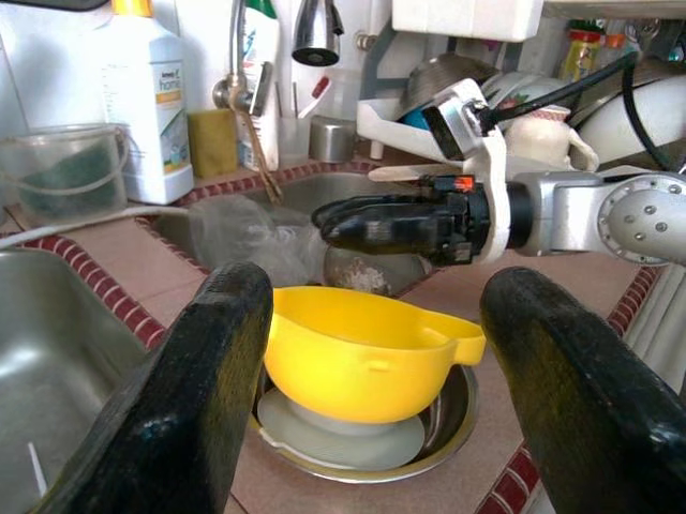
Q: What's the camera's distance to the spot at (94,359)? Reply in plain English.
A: From where the picture was taken, the spot at (94,359) is about 43.2 centimeters away.
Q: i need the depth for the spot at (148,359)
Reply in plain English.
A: The spot at (148,359) lies at roughly 6.5 centimeters from the camera.
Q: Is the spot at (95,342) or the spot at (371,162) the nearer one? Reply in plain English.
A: Depth-wise, of the spot at (95,342) and the spot at (371,162), the nearer is the spot at (95,342).
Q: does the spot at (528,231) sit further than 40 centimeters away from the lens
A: No
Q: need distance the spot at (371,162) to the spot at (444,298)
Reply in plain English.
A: Measured point to point, the spot at (371,162) and the spot at (444,298) are 43.3 centimeters apart.
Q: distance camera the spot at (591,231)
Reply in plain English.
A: The camera sees the spot at (591,231) at a depth of 26.7 centimeters.
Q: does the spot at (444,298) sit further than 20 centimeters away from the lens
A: Yes
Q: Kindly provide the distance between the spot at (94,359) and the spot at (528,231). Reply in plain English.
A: A string stretched from the spot at (94,359) to the spot at (528,231) would measure 42.0 centimeters.
